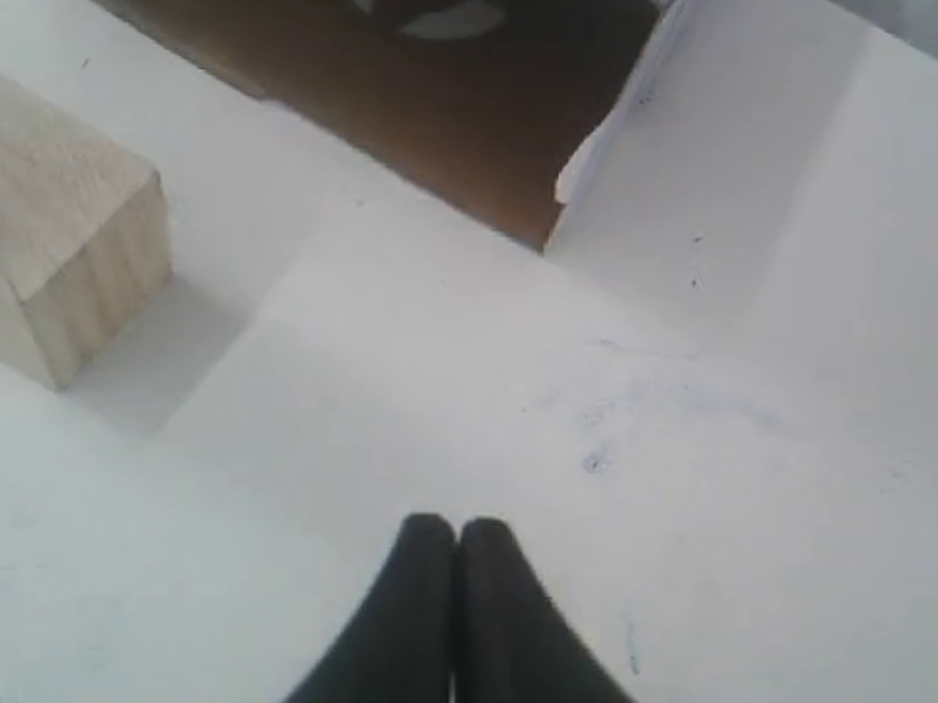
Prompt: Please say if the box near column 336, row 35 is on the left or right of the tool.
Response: Left.

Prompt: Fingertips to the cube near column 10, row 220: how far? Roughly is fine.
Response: 9 inches.

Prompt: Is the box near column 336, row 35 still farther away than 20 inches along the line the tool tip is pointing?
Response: No.

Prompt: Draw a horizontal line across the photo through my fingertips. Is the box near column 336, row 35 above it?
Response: Yes.

